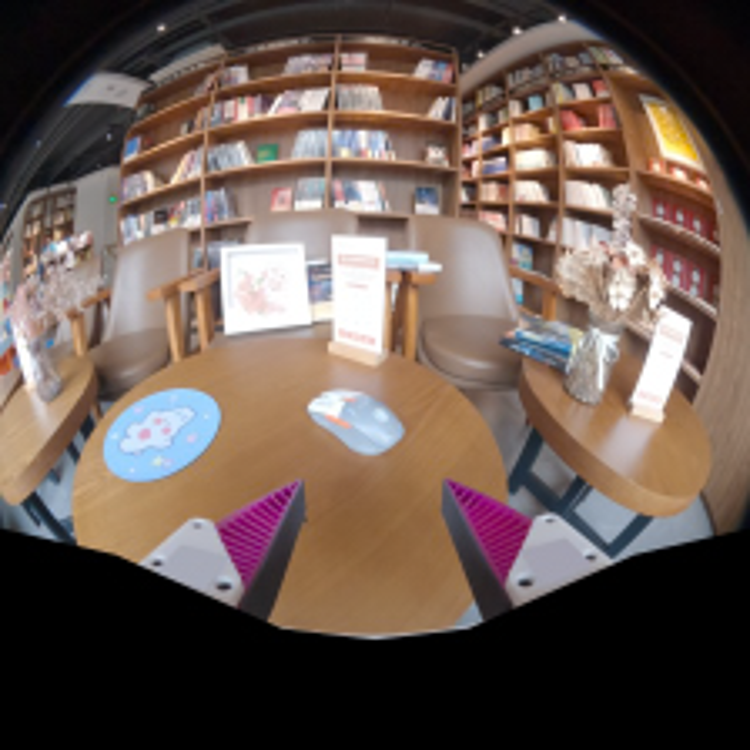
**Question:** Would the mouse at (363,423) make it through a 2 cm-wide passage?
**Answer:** No.

